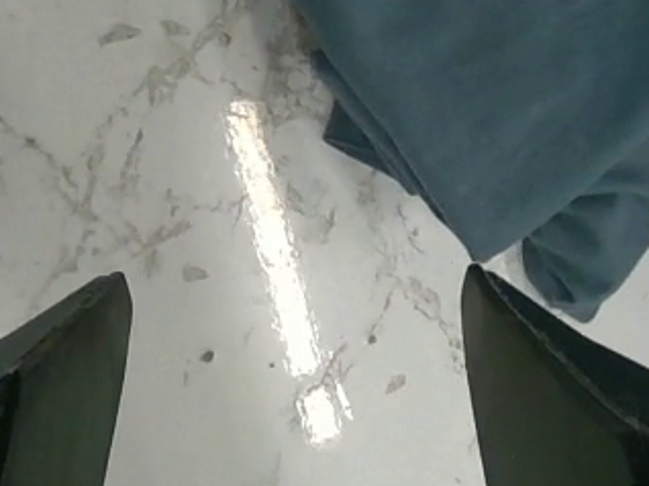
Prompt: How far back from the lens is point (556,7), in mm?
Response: roughly 285 millimetres

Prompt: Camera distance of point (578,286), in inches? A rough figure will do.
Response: roughly 13 inches

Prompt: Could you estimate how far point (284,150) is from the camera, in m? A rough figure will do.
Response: roughly 0.31 metres

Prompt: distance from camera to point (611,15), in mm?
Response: roughly 289 millimetres

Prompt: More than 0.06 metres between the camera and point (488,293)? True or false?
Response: true

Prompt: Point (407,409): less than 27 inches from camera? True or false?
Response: true

